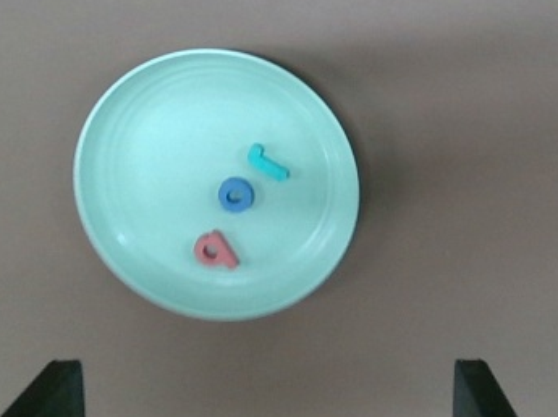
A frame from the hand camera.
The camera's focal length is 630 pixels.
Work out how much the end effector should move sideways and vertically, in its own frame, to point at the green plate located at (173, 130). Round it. 0.09 m left; 0.04 m up.
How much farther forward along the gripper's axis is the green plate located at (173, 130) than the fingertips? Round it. About 0.28 m.
